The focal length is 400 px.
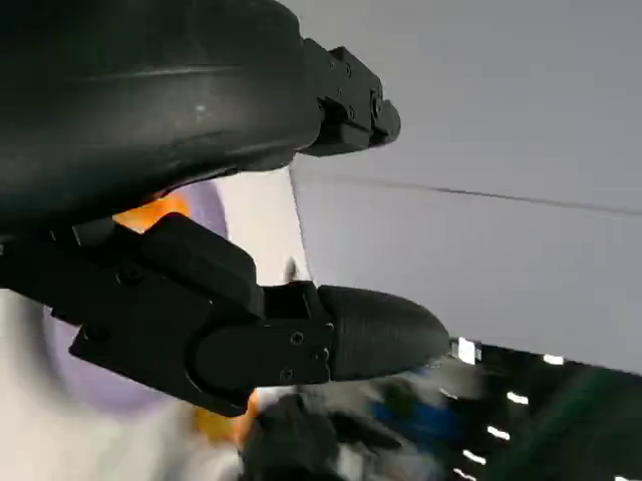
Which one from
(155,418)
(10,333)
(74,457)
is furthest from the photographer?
(155,418)

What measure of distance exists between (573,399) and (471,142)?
7.938ft

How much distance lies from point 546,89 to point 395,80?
0.15 meters

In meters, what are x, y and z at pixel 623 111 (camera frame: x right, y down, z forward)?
(0.299, -0.132, 0.393)

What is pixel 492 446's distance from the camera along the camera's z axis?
8.755 feet

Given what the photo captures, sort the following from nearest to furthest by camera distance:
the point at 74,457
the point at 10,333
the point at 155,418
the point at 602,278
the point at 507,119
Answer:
1. the point at 10,333
2. the point at 74,457
3. the point at 155,418
4. the point at 507,119
5. the point at 602,278

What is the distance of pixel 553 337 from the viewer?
0.67 m

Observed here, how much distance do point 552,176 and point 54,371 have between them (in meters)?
0.51

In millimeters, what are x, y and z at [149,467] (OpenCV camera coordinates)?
(-154, 198, 341)

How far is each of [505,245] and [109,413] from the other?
508 mm

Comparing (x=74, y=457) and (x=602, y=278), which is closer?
(x=74, y=457)

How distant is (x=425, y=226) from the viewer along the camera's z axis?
0.58m

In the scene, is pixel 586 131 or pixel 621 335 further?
pixel 621 335

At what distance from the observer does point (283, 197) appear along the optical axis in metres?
0.60

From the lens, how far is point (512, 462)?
269.6 centimetres

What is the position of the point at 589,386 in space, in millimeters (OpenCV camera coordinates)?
(1467, 810, 2179)

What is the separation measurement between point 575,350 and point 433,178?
432 millimetres

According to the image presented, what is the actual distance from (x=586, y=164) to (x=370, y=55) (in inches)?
10.69

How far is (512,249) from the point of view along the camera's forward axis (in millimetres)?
559

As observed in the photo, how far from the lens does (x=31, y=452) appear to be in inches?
9.06

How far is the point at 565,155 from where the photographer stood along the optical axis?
1.447ft

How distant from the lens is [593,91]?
390 millimetres
